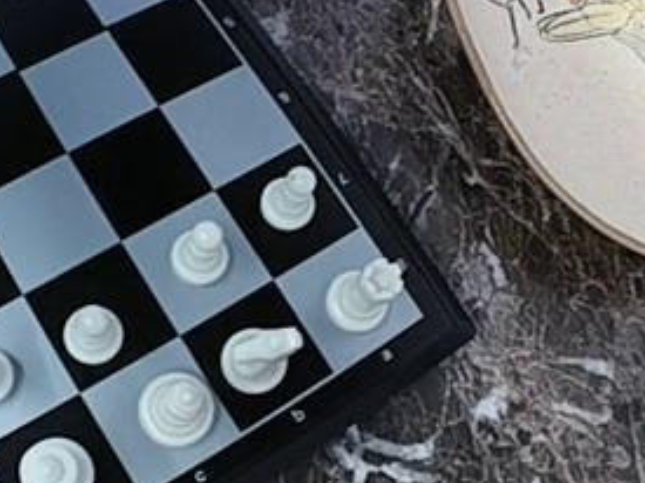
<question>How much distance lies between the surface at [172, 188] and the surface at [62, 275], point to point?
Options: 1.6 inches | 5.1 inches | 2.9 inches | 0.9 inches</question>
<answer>1.6 inches</answer>
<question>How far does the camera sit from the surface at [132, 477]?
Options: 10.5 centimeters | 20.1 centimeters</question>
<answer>20.1 centimeters</answer>
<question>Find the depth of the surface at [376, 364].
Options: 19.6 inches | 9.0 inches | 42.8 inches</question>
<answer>9.0 inches</answer>
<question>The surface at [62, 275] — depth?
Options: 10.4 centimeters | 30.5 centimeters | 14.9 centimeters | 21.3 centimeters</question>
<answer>21.3 centimeters</answer>
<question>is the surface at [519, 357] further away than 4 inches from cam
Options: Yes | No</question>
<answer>Yes</answer>
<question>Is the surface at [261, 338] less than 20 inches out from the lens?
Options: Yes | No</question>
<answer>Yes</answer>
